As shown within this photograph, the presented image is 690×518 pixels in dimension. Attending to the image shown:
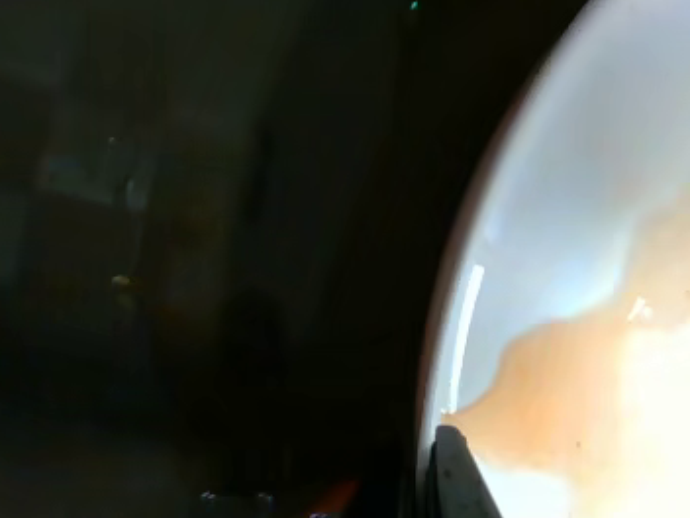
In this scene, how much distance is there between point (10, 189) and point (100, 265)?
0.045ft

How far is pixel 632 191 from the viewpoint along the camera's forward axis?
101 millimetres

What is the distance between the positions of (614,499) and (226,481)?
68 mm

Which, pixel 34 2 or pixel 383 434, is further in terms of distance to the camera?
pixel 383 434

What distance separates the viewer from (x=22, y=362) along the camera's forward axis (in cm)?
8.6

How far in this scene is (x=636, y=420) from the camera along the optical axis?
109 mm

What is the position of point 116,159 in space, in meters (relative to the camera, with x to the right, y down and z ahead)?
(-0.029, -0.013, 0.087)

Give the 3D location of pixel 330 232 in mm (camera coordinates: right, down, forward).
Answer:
(-2, -4, 97)

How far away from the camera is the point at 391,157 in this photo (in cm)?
9.9

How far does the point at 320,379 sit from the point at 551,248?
42mm

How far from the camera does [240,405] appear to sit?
96mm

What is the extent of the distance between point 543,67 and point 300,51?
0.039 meters

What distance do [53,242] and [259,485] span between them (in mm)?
45

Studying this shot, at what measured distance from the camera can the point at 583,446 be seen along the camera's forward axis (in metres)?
0.106

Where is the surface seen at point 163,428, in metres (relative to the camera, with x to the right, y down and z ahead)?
(-0.025, 0.023, 0.093)

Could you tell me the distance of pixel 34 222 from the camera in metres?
0.085

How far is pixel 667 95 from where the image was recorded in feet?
0.326

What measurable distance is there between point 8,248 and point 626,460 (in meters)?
0.102

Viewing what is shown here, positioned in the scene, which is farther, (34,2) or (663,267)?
(663,267)

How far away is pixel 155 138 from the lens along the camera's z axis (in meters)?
0.088
